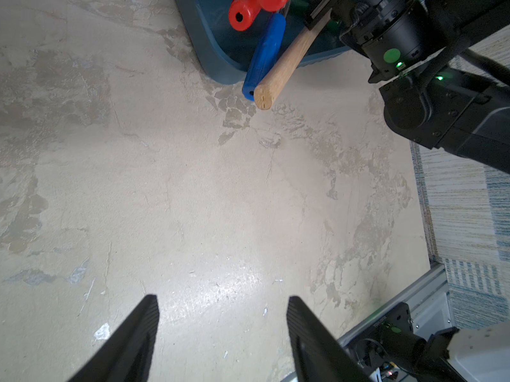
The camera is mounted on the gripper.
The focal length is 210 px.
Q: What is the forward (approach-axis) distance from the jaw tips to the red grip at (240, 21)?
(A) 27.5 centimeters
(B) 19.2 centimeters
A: B
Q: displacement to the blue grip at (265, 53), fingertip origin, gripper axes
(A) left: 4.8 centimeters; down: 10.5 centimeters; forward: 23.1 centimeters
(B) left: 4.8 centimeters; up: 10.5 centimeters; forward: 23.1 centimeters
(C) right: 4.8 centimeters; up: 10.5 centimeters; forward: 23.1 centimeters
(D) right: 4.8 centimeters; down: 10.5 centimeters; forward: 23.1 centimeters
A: C
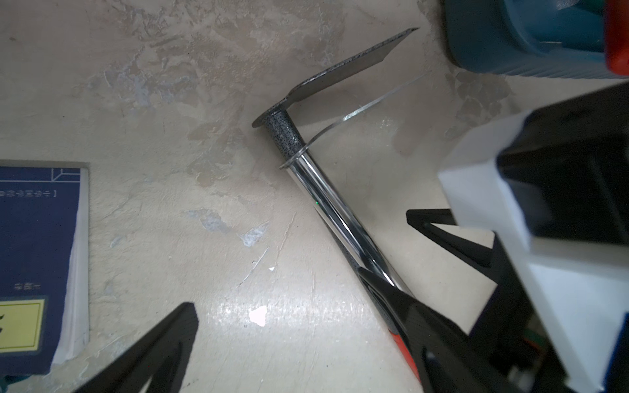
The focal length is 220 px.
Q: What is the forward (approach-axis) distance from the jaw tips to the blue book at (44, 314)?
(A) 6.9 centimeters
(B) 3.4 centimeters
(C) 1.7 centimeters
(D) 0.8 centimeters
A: B
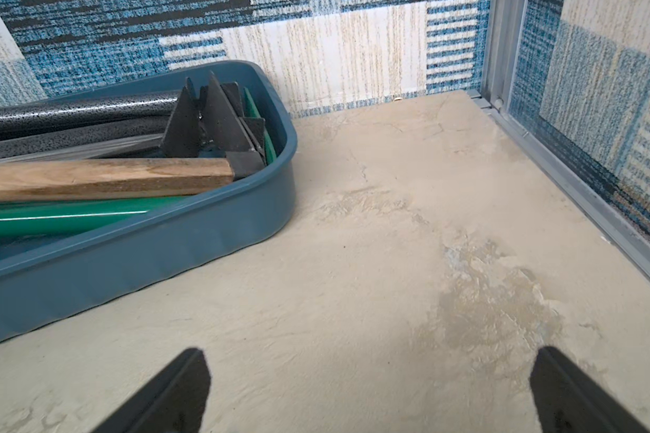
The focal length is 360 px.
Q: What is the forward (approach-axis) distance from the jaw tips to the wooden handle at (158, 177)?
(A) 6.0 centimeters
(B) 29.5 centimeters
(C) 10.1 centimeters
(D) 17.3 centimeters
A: D
